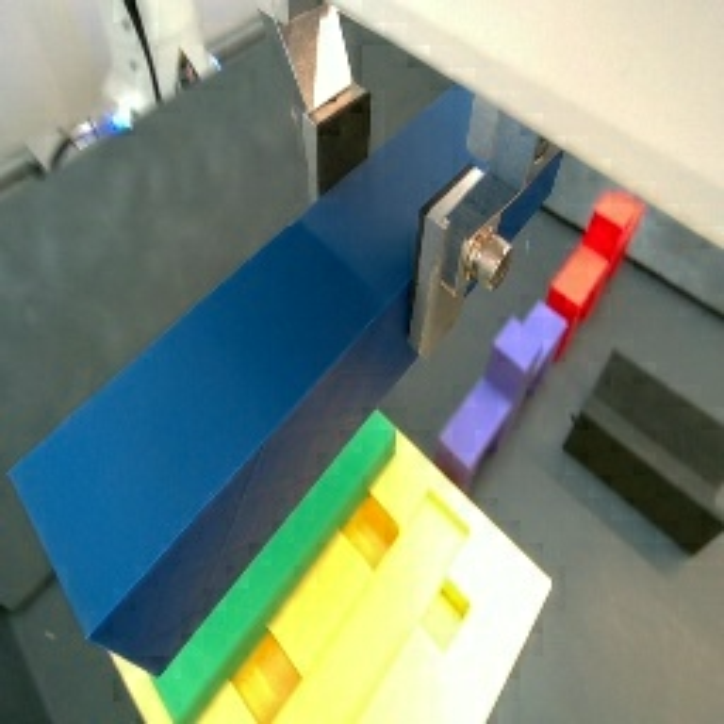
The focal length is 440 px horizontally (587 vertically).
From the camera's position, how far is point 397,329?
128 mm

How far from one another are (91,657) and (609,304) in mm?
568

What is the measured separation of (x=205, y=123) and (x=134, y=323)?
6.45 inches

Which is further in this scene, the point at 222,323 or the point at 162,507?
the point at 222,323

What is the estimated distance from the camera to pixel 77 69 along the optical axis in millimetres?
792

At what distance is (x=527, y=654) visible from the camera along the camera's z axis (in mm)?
336

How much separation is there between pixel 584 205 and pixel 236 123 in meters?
0.429

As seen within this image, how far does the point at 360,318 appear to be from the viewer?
114 mm

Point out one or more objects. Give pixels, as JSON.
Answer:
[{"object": "black fixture", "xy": [657, 453]}]

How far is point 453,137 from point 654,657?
349 millimetres

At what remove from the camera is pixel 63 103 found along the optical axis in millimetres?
801

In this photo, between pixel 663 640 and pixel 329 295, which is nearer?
pixel 329 295

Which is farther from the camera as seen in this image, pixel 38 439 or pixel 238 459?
pixel 38 439

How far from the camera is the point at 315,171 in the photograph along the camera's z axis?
13.2 cm

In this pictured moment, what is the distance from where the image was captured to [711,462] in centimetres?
39.2

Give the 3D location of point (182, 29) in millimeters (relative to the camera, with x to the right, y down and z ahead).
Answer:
(-203, -298, 520)

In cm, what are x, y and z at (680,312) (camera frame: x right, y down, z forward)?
(37.0, -4.5, 49.7)

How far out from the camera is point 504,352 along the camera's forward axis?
13.69 inches
